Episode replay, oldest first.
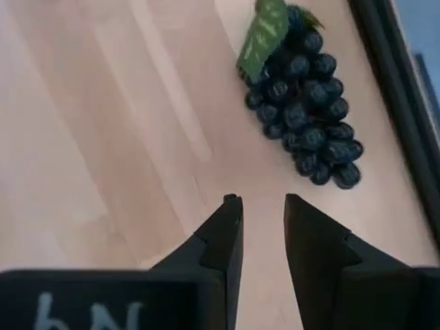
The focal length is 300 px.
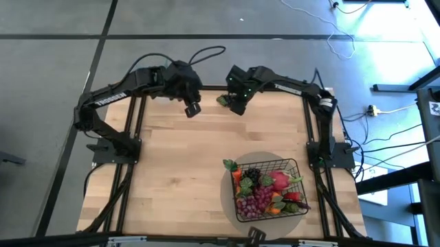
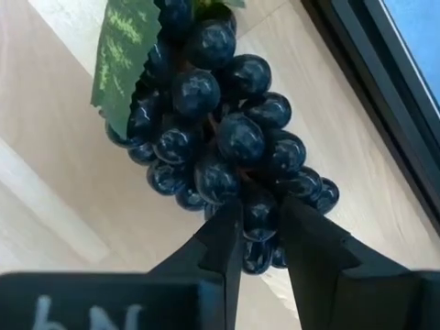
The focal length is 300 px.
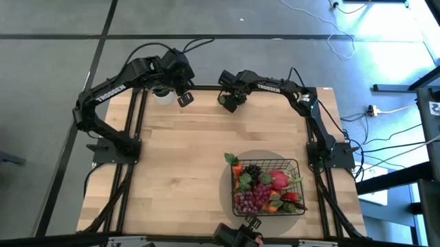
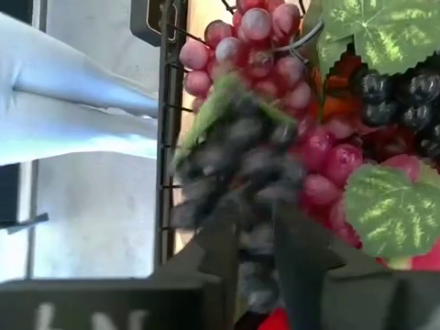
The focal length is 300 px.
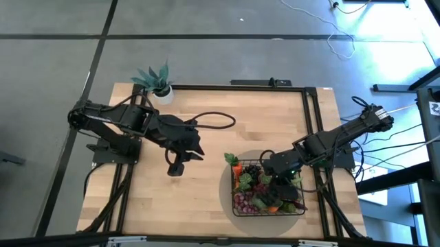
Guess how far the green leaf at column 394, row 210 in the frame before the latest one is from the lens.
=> 14.3 centimetres
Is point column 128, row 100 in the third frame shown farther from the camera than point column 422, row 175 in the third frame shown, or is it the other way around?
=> point column 422, row 175 in the third frame shown
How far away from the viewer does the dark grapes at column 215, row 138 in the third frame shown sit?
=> 11.2 centimetres
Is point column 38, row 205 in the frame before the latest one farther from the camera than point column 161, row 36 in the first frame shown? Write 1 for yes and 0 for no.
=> 1
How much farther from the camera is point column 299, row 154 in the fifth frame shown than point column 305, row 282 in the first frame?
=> 8.9 centimetres
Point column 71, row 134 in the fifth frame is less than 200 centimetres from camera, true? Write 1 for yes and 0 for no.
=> 1
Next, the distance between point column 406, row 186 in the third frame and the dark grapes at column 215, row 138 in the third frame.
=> 12.2 centimetres
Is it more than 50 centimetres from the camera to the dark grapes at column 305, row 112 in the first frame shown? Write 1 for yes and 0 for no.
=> 0
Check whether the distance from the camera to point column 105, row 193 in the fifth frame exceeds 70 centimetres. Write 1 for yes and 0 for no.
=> 1
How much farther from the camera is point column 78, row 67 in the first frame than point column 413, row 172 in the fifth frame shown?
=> 7.4 centimetres
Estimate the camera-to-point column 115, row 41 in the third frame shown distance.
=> 9.7 centimetres
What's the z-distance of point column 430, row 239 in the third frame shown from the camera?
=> 17.3 centimetres
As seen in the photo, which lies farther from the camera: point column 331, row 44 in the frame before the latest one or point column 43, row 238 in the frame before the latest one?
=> point column 43, row 238 in the frame before the latest one
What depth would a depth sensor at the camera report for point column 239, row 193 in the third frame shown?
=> 10.9 centimetres
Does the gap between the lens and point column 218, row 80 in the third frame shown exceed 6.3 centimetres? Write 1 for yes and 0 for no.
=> 1
